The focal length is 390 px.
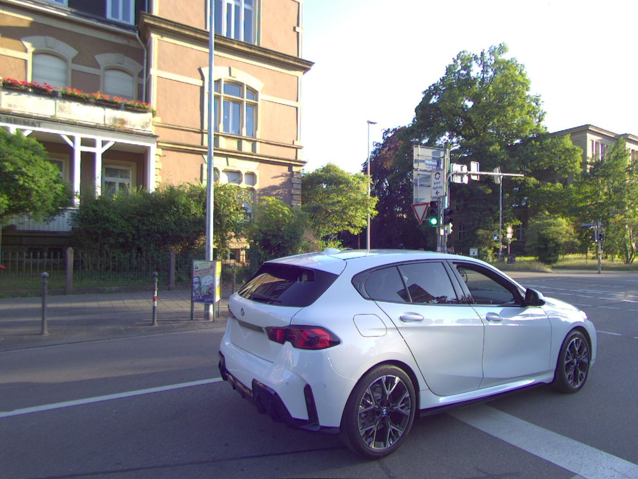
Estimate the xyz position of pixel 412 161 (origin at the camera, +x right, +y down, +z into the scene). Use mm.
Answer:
(4684, -3743, 19768)

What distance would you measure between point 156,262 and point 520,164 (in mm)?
45982

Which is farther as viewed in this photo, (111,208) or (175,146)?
(175,146)

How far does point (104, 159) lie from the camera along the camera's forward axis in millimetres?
17175

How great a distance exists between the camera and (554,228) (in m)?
34.3

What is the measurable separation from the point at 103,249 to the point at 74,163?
411 cm

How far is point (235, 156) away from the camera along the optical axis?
18.9 m

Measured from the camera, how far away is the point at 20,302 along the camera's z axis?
9.58 metres

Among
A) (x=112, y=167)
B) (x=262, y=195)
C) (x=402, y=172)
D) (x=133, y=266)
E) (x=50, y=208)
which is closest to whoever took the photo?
(x=50, y=208)

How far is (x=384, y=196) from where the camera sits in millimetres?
62028

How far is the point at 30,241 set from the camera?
14042 mm

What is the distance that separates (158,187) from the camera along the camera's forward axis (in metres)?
14.1

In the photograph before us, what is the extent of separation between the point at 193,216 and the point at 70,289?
14.4ft

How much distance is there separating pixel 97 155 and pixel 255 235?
8518mm

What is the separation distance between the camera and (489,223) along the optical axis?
44199mm

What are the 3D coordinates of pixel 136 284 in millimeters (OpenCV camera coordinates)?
(-5764, 1379, 12379)

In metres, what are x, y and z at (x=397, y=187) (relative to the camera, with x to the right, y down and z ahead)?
(12.43, -8.02, 62.39)

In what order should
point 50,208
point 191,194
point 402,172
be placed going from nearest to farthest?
point 50,208 < point 191,194 < point 402,172

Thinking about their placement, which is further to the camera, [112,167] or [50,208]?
[112,167]

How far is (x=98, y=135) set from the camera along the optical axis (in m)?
15.4

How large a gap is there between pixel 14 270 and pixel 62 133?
5.15 metres

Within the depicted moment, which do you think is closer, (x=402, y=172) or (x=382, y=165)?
(x=402, y=172)

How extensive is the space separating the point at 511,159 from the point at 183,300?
4358 cm
